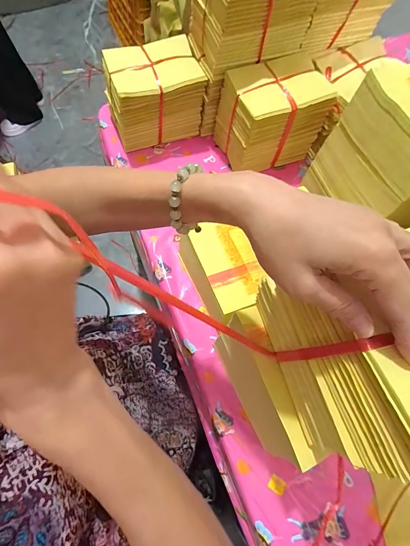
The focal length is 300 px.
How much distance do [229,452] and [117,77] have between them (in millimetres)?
626

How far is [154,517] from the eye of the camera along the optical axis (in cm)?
17.7

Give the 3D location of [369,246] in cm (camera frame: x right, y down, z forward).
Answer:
(9.2, -1.6, 17.7)

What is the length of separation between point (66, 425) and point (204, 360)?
1.054 feet

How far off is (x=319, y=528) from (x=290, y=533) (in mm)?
37

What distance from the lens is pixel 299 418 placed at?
30.3 centimetres

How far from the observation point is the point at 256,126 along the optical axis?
1.627ft

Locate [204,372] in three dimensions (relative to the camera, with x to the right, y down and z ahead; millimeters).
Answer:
(-3, 150, 453)

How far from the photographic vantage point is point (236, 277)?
1.464ft

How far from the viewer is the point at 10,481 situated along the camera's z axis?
0.19 m

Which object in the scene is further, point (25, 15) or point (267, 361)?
point (25, 15)

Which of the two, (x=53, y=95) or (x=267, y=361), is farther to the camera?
(x=53, y=95)

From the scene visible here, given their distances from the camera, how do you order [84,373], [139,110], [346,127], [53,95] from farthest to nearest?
[53,95]
[139,110]
[346,127]
[84,373]

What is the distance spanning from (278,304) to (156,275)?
0.855ft

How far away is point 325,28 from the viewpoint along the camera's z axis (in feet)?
1.66

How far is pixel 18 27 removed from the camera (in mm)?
1746

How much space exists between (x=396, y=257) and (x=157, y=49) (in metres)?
0.57

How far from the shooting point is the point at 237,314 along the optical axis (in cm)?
34.3

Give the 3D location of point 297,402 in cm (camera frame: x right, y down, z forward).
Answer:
(8.8, 12.7, 30.4)

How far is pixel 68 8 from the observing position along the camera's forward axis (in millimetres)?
1787

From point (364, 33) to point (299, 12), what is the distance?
0.567 feet

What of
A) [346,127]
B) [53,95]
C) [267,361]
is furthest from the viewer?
[53,95]
